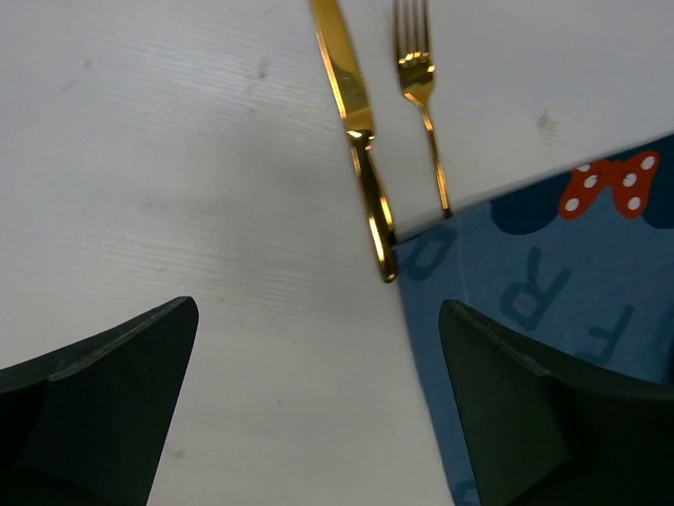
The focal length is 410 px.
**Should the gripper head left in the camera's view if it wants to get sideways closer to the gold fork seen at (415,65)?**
no

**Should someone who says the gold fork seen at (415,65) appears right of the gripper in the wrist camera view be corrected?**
no

